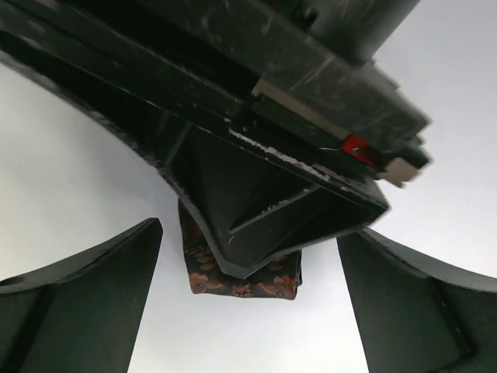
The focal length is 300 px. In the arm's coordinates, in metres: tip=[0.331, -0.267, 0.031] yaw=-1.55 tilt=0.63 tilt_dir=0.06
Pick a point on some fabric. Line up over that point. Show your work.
Fabric: pixel (278, 280)
Where the gripper would land: (247, 225)
Error right in the picture ≈ 0.016 m
Error up in the picture ≈ -0.022 m
Picture right, in the arm's axes = (cos(yaw), sin(yaw)) = (cos(-1.55), sin(-1.55)) = (0.021, -1.000)
Picture up, in the arm's axes = (-sin(yaw), cos(yaw)) = (1.000, 0.021)
Move = error right × picture right + error up × picture up = 0.016 × (0.021, -1.000) + (-0.022) × (1.000, 0.021) = (-0.022, -0.016) m
Goal = tip + move = (0.331, -0.267) + (-0.022, -0.016) = (0.309, -0.283) m
Length of the move = √((-0.022)² + (-0.016)²) = 0.027 m
Lined up already (within 0.02 m)? 0.027 ≥ 0.02, so no
